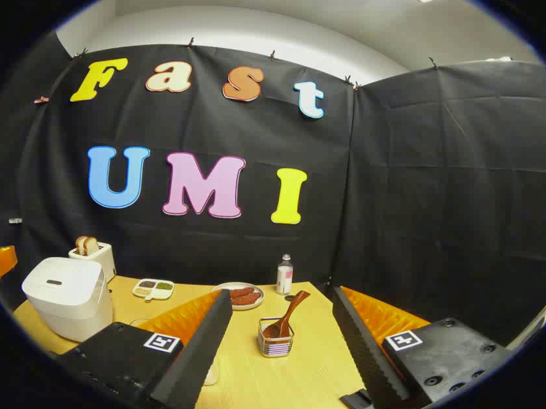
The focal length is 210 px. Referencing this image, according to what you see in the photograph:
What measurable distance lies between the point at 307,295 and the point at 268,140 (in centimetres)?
83.9

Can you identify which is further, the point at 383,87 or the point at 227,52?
the point at 383,87

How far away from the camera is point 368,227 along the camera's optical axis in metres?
1.037

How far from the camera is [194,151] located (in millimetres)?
873

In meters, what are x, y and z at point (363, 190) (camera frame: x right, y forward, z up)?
(0.515, 1.111, 0.087)

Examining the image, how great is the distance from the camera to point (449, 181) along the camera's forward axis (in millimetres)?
679

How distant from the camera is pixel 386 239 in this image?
36.51 inches

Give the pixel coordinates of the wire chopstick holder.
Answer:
(275, 345)

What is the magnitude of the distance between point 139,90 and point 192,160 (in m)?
0.548

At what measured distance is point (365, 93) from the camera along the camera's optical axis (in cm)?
118.5

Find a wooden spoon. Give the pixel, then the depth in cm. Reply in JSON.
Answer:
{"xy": [289, 316], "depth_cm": 44.3}

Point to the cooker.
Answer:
(65, 304)

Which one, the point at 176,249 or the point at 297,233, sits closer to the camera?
the point at 176,249

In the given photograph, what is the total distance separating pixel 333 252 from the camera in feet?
3.860

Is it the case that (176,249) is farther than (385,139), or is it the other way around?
(385,139)

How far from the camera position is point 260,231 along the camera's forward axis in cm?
99.7

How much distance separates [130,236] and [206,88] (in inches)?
35.11

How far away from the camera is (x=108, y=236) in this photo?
2.352 feet

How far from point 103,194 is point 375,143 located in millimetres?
1468

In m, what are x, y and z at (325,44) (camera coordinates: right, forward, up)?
(0.465, 1.330, 1.679)
